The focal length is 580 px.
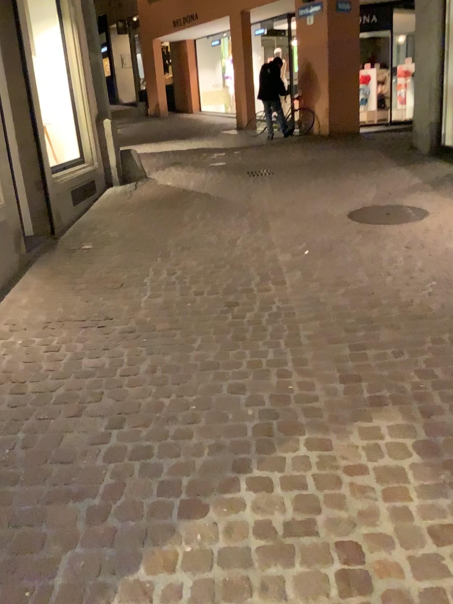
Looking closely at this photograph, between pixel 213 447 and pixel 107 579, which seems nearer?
pixel 107 579

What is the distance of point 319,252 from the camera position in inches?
174

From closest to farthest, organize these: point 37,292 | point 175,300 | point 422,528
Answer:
1. point 422,528
2. point 175,300
3. point 37,292

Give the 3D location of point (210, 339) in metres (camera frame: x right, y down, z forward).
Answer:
(-0.09, 0.20, 3.15)

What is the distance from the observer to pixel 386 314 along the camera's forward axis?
325cm

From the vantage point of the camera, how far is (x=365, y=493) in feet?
6.39

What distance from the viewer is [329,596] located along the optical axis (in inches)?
62.4

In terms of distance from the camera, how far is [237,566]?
1706 millimetres

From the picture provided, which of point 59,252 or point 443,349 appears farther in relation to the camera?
point 59,252

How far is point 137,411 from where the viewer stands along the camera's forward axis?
8.25 feet

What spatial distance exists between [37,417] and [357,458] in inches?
53.8

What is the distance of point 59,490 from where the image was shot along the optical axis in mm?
2071

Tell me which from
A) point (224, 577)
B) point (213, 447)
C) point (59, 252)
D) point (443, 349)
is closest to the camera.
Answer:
point (224, 577)

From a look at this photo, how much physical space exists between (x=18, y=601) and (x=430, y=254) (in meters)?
3.43

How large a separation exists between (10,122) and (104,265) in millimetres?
1334

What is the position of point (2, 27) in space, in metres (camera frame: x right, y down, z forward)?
(-1.68, -2.06, 4.33)

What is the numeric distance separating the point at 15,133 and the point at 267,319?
8.95 feet

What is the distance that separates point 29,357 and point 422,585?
2225 millimetres

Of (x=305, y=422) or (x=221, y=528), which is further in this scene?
(x=305, y=422)

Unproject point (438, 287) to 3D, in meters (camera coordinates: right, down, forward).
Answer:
(1.31, -0.09, 3.54)

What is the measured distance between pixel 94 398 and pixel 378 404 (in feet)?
4.16

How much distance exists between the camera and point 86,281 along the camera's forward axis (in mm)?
4134

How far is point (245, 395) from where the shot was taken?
2583 millimetres
